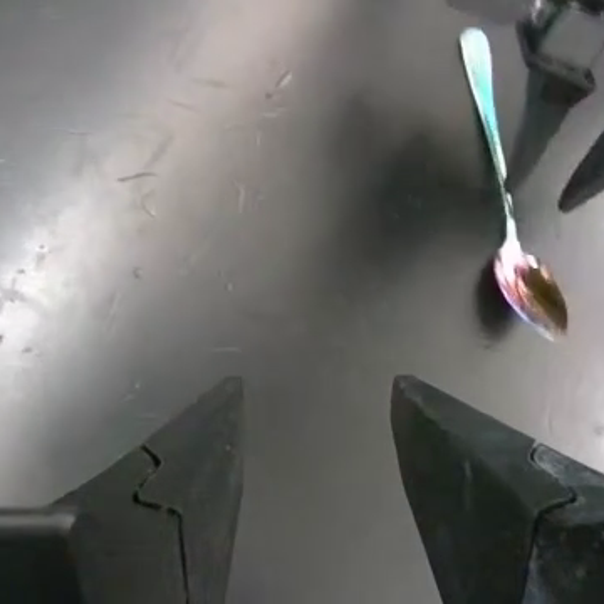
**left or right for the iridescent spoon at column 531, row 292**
Right, I think.

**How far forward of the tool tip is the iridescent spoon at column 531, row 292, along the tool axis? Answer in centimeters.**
That'd be 16.7 cm.

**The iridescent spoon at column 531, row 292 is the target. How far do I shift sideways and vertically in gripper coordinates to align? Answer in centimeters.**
Move the gripper 12.3 cm right and 3.2 cm down.

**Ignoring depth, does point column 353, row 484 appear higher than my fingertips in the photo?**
No.

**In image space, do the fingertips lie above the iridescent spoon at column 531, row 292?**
No.

